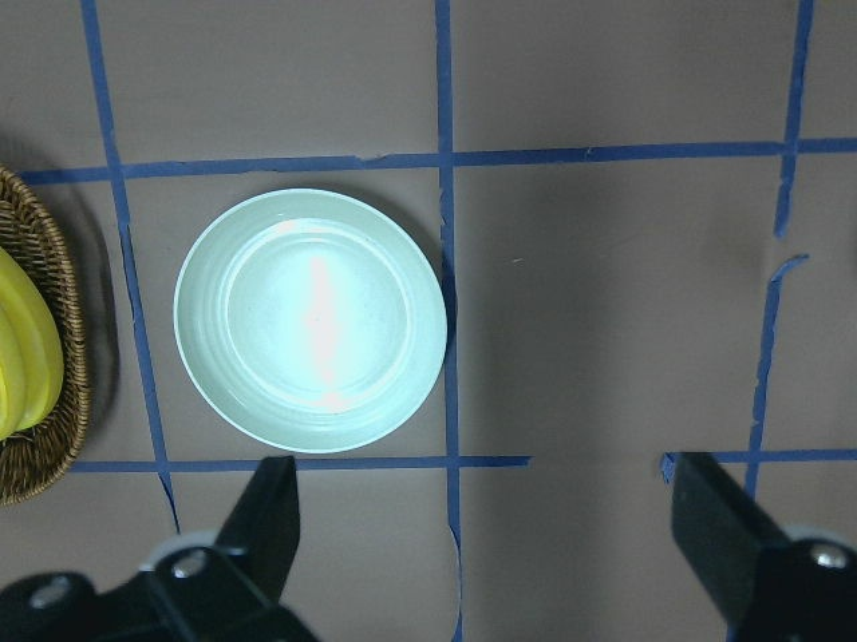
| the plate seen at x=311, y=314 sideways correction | Left 11.5cm |
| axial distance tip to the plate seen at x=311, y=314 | 31.2cm |
